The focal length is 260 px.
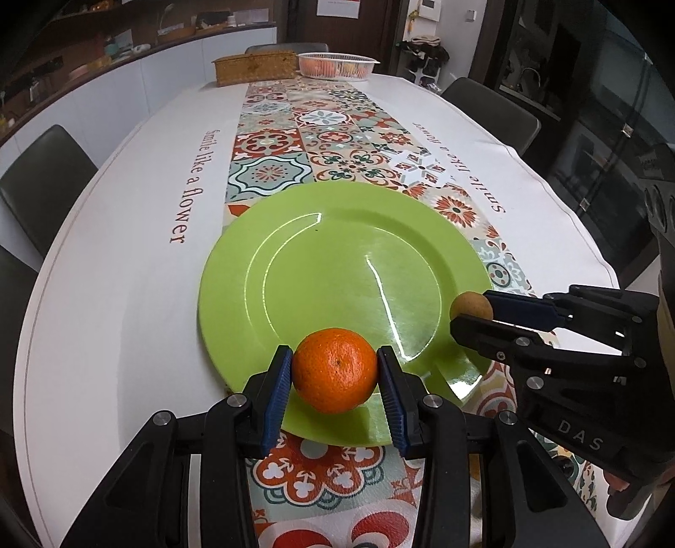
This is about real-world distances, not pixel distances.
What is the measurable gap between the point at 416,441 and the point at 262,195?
0.254 m

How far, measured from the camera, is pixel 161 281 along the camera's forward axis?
18.6 cm

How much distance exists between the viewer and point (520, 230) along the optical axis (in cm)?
26.6

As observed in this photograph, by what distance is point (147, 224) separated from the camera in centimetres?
22.2

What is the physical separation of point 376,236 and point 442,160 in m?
0.229

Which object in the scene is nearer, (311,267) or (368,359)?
(368,359)

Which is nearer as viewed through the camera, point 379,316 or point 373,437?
point 373,437

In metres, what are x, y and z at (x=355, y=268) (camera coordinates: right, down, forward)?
(0.016, -0.014, 0.201)

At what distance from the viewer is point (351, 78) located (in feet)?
2.011

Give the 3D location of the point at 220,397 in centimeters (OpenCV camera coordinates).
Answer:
(-7.3, 7.1, 14.4)

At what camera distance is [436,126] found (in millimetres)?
433

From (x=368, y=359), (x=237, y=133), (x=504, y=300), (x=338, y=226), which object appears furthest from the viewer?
(x=237, y=133)

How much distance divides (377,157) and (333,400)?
12.31 inches

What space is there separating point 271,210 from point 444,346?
173 mm

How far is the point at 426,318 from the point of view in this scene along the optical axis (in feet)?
0.595

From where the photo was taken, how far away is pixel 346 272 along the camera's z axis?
19.8cm

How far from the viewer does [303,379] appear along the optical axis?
10.1cm

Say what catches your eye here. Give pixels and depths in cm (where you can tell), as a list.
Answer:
- green plate (295,261): 19.8 cm
- wicker box (255,65)
